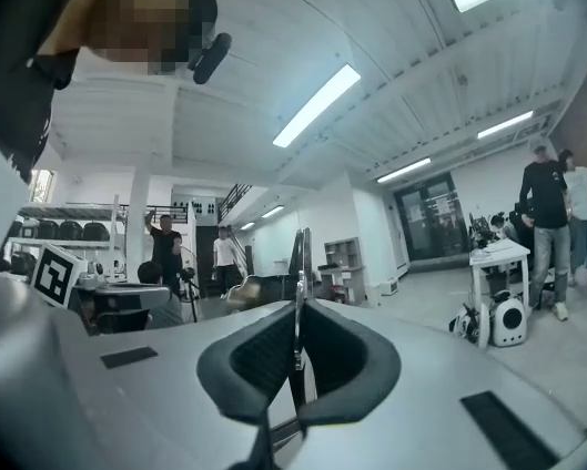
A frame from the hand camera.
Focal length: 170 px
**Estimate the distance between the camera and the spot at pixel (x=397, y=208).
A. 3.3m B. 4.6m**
B

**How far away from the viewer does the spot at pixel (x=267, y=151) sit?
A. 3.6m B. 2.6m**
B

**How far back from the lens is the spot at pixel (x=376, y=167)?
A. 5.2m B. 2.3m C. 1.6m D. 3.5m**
D

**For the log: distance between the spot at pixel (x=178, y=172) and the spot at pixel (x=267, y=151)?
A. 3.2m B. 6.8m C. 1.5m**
C

